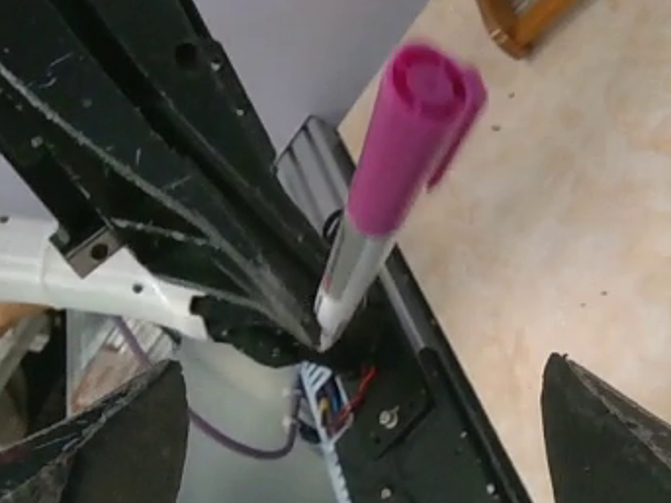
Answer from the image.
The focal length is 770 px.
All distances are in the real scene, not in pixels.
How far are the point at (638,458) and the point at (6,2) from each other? about 17.6 centimetres
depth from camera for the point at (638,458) about 9.8 centimetres
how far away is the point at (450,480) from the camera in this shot about 49.8 centimetres
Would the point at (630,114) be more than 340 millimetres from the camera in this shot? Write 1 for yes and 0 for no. 1
